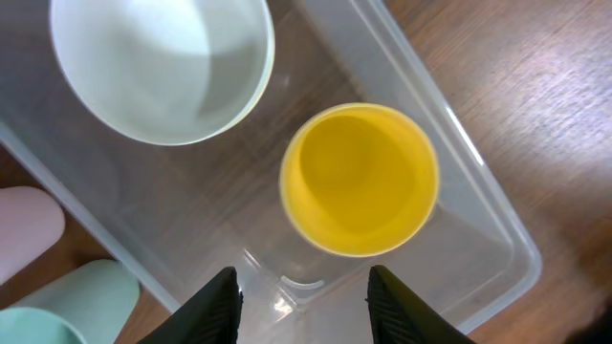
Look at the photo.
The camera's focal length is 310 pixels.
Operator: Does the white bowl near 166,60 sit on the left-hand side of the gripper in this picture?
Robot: yes
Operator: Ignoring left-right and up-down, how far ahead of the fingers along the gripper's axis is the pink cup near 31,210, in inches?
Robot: 5.1
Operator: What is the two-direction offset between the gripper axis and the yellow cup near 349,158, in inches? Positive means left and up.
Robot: [-1.3, -1.0]
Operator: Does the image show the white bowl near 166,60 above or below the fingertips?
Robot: above
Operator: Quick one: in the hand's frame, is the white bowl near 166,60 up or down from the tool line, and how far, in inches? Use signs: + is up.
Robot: 1.9
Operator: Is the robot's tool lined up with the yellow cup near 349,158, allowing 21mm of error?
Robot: no
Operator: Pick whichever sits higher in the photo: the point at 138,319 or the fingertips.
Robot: the fingertips
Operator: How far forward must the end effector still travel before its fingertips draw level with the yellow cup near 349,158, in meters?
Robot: 0.156
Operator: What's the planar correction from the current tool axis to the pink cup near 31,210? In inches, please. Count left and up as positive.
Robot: [8.4, -2.3]
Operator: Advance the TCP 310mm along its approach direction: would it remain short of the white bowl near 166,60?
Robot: no
